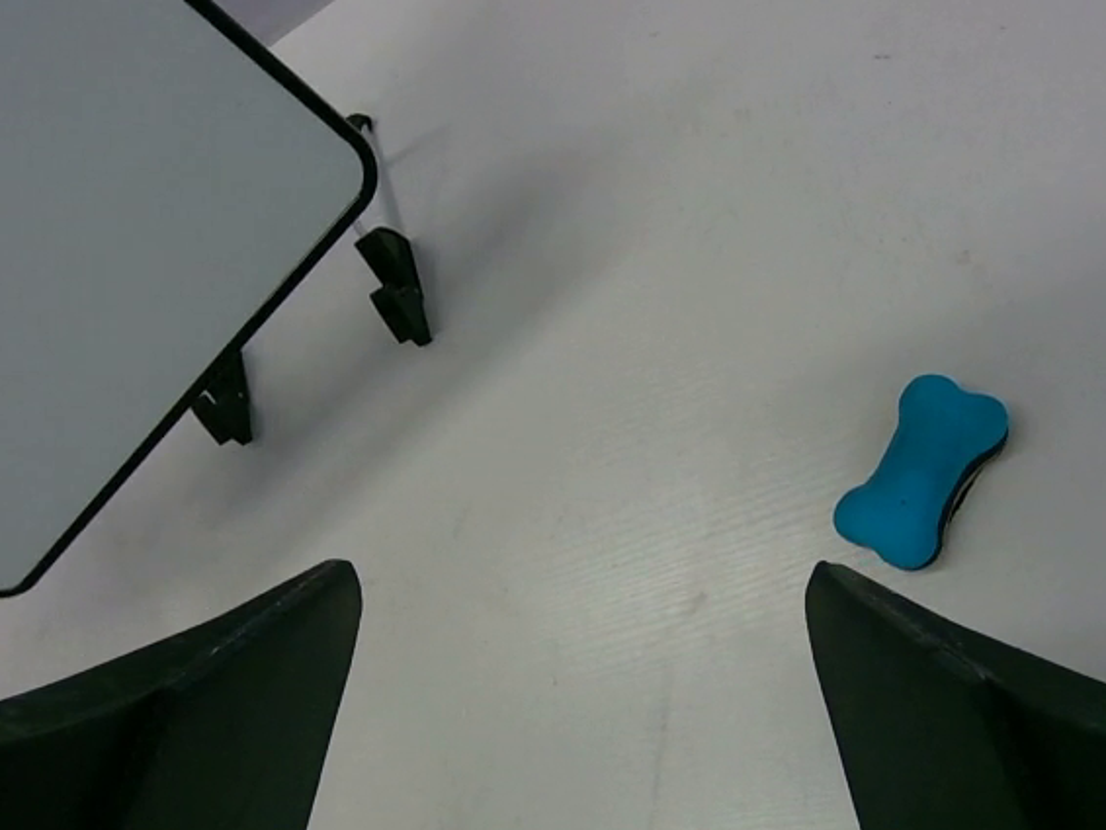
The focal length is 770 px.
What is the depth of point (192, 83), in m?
0.281
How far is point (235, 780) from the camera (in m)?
0.098
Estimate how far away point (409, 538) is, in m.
0.414
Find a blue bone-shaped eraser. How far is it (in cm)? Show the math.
Pixel: (952, 430)
Opposite edges: (876, 551), (968, 392)
Size in the image = sqrt((968 - 876)^2 + (551 - 392)^2) = 184 px
Physical size: about 6.7 cm
Distance = focal length * physical size / size in the image = 770 * 6.7 / 184 = 28.0 cm
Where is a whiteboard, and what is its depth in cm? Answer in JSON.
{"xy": [159, 180], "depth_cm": 29.6}
